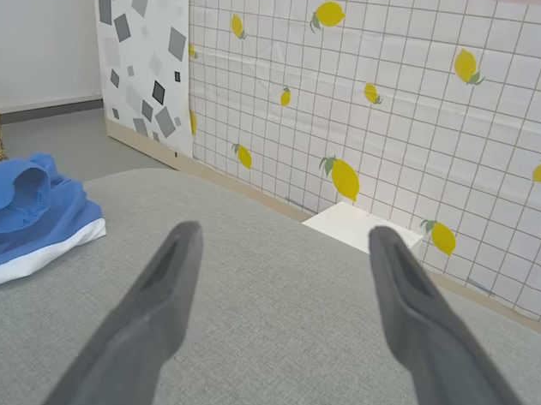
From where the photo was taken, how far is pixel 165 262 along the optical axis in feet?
0.310

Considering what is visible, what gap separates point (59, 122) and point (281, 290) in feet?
5.969

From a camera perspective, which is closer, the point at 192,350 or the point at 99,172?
the point at 192,350

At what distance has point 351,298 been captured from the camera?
0.376 m

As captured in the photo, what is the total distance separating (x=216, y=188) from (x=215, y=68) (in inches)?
28.15

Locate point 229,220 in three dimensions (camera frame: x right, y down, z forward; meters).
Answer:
(-0.047, 0.021, 0.491)

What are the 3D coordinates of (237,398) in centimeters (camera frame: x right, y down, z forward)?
(-2.1, 12.6, 27.3)

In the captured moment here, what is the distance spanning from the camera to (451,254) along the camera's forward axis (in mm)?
890

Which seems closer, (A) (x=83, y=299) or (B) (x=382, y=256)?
(B) (x=382, y=256)

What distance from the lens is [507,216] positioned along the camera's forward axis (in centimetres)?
79.0

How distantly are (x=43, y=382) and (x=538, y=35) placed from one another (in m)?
0.805

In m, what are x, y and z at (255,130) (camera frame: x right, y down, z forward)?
(-0.039, -0.197, 1.160)

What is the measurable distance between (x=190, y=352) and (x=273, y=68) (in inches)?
34.23

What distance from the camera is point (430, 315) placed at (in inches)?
3.07

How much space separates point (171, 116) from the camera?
4.564ft

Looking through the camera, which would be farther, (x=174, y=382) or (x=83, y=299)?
(x=83, y=299)

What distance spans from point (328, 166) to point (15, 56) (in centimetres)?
150.0

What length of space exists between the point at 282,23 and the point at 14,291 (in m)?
0.843

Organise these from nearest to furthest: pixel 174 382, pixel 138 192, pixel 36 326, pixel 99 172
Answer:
pixel 174 382 < pixel 36 326 < pixel 138 192 < pixel 99 172

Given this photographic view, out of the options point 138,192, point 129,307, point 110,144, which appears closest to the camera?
point 129,307

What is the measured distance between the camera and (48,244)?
378 mm

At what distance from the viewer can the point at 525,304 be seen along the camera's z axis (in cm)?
81.7

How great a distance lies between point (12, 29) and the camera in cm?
169.1
